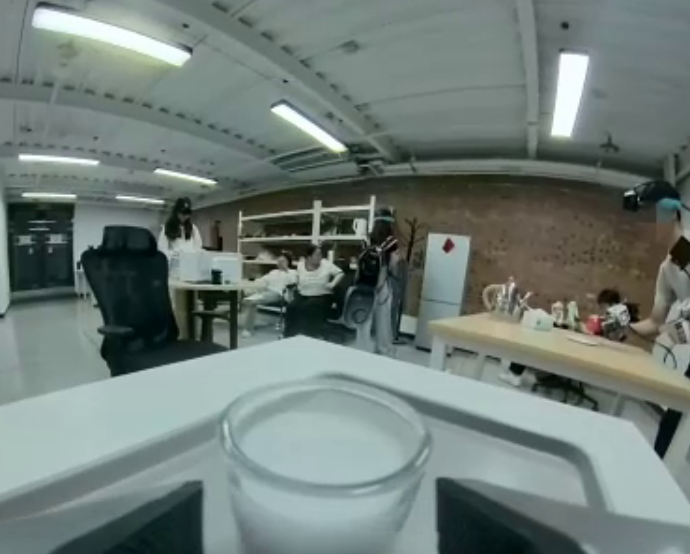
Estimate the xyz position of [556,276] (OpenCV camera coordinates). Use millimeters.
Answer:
(2088, -105, 2505)

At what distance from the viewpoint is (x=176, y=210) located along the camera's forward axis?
1936 millimetres

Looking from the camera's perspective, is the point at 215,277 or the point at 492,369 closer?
the point at 215,277

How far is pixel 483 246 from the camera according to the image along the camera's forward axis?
9.468 ft

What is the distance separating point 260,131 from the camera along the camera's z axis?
10.152ft

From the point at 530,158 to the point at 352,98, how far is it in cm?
178.3

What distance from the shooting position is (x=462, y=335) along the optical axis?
72.4 cm

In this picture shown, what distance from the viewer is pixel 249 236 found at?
162.33 inches

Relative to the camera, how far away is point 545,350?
1.926ft

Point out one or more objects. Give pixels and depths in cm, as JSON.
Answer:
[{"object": "brick back wall", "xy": [518, 238], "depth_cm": 271.2}]

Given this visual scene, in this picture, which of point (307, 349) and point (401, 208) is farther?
point (401, 208)

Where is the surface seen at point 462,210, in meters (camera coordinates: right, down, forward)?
(1.257, -0.748, 3.014)

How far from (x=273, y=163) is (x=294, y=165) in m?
0.278

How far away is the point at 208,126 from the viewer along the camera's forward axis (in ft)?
9.586

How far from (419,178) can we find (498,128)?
1050 mm

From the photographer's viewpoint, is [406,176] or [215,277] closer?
[215,277]

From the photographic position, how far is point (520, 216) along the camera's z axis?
8.898ft

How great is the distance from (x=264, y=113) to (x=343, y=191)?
1.422m
